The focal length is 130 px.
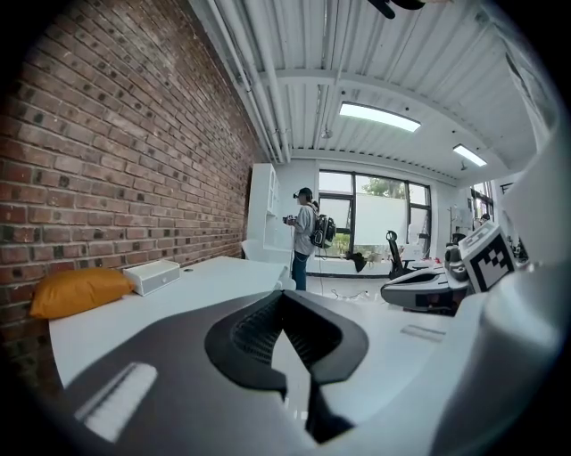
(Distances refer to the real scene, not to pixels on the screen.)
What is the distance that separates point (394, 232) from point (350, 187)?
1.760m

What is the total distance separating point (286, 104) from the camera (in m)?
1.632

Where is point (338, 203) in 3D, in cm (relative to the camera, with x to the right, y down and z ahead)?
(139.8, -55.8, 312.5)

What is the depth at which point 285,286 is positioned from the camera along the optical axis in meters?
1.313

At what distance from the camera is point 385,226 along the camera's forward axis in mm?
2966

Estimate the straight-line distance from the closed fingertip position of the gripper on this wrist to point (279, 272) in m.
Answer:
0.828

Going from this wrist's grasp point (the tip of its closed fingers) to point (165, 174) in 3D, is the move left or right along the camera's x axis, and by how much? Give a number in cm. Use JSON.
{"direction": "left", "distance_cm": 64.7}

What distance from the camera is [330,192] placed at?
311.7cm

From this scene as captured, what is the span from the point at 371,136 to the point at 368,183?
50.18 inches

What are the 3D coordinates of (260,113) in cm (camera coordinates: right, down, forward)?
(-28.1, -156.2, 153.1)

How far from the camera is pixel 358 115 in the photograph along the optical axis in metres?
1.268

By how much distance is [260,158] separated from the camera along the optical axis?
2225 mm

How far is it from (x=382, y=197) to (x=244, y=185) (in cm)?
340.7

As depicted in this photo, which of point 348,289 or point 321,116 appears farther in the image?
point 348,289

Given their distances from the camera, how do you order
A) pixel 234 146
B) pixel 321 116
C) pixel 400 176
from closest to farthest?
pixel 234 146 → pixel 321 116 → pixel 400 176

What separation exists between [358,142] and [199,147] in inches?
115.56

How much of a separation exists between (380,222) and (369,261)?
1.052 meters

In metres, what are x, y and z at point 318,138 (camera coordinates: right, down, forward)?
(0.746, -1.792, 2.408)

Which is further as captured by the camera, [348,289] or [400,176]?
[400,176]

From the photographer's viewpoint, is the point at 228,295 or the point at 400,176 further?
the point at 400,176

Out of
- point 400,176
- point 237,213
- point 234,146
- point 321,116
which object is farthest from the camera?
point 400,176

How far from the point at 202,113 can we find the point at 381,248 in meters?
4.058

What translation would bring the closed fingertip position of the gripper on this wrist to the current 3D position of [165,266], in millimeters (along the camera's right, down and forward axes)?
(-567, 143, 408)

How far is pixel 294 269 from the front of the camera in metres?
1.803

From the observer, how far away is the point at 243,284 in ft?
2.143

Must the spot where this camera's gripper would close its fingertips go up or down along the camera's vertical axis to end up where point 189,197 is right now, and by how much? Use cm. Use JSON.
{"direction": "up", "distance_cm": 24.9}

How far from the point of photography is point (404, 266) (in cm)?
180.2
